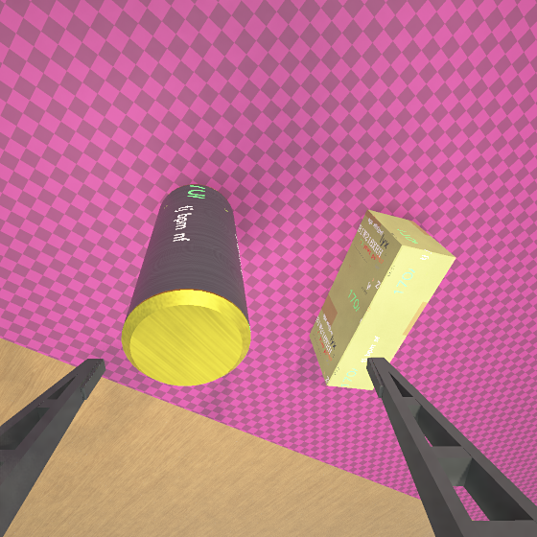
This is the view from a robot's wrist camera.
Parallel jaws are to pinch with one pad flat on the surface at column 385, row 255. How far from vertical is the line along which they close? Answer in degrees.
90
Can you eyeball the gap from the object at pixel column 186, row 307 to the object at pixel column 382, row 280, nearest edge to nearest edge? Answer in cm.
9.7
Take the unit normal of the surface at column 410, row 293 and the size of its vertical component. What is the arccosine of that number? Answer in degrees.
0
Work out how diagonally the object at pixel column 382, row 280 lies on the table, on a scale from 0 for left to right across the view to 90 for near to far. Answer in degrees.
73
